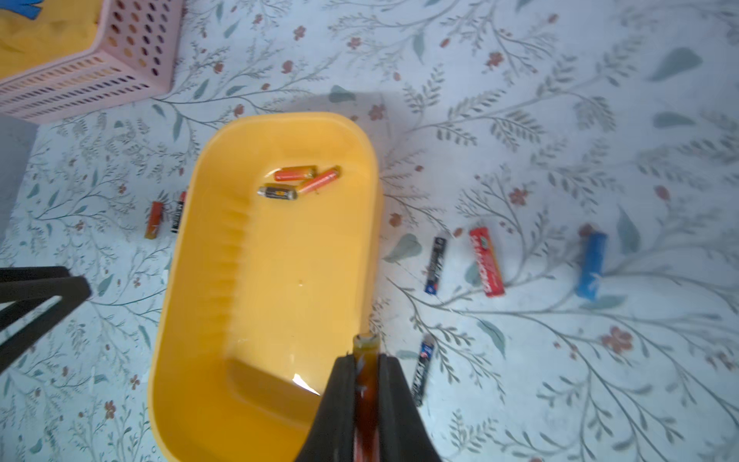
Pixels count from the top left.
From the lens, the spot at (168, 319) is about 20.5cm away.
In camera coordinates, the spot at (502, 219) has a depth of 20.2cm.
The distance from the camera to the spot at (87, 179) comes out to 38.0cm.
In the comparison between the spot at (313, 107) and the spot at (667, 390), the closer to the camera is the spot at (667, 390).
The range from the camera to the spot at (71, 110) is 39.5cm.
